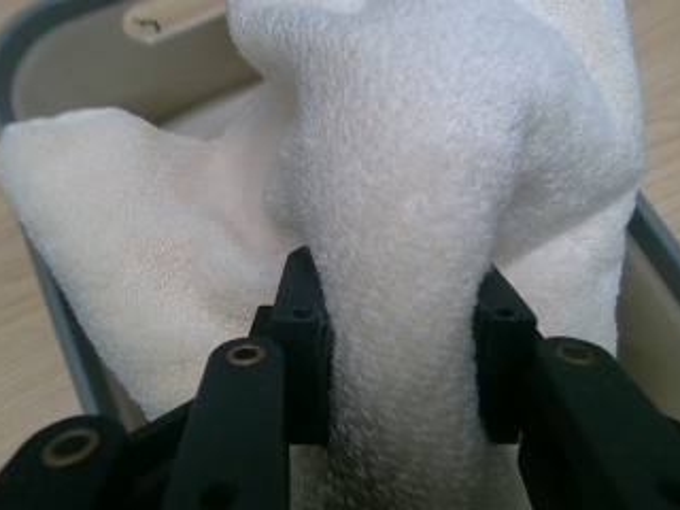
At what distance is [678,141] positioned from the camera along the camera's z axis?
26.3 centimetres

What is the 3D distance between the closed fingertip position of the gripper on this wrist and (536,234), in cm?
4.2

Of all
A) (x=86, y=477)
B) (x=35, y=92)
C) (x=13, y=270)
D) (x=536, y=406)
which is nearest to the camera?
(x=86, y=477)

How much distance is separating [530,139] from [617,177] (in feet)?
0.12

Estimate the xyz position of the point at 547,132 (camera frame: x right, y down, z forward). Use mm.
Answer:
(41, -24, 91)

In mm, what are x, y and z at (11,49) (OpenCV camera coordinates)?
(-131, -82, 182)

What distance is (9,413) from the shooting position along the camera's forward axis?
226 mm

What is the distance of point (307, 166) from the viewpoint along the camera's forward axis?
92mm

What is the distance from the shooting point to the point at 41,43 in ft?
0.62

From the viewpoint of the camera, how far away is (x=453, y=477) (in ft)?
0.26

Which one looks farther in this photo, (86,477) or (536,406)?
(536,406)

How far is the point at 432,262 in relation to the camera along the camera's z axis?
81 millimetres

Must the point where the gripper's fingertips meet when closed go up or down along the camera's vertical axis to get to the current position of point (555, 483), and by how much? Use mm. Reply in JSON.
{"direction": "down", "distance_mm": 26}

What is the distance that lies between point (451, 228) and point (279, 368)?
0.04 meters

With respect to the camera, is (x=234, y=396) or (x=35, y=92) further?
(x=35, y=92)

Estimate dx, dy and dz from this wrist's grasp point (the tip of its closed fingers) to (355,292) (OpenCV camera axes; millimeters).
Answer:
(-6, -1, -29)

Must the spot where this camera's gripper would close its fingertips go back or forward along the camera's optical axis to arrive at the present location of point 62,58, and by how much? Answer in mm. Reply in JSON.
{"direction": "forward", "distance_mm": 86}

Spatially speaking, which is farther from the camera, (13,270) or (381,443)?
(13,270)

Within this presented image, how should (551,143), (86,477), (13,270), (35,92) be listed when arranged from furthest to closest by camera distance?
1. (13,270)
2. (35,92)
3. (551,143)
4. (86,477)

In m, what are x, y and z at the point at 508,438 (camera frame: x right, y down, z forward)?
(0.030, 0.033, 0.082)

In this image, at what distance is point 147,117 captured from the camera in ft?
0.83

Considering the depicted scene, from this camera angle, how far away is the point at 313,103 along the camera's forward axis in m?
0.09

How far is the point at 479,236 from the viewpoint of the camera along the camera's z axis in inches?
3.30

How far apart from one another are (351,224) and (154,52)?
7.44 inches

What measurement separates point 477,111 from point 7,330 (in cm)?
26.0

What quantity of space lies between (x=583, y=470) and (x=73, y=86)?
9.50 inches
